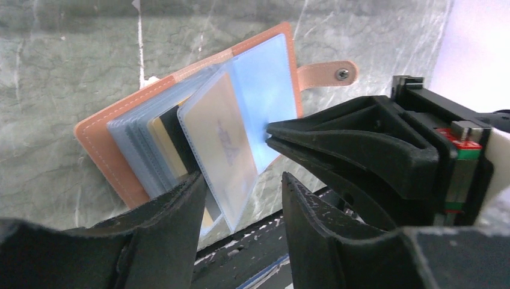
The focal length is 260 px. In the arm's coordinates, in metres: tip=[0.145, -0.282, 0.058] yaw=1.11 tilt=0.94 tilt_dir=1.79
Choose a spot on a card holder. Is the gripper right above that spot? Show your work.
Card holder: at (102, 135)
Spot straight below the gripper: (220, 165)
Error right in the picture ≈ -0.056 m
Error up in the picture ≈ 0.028 m
Picture right, in the arm's axes = (cos(yaw), sin(yaw)) = (cos(1.11), sin(1.11)) = (0.445, 0.896)
Picture up, in the arm's axes = (-sin(yaw), cos(yaw)) = (-0.896, 0.445)
Move = error right * picture right + error up * picture up = -0.056 * (0.445, 0.896) + 0.028 * (-0.896, 0.445) = (-0.050, -0.038) m
Target = tip + move = (0.145, -0.282) + (-0.050, -0.038) = (0.095, -0.320) m
Length of the move = sqrt((-0.050)^2 + (-0.038)^2) = 0.063 m
Lined up (within 0.02 m)? 0.063 >= 0.02, so no
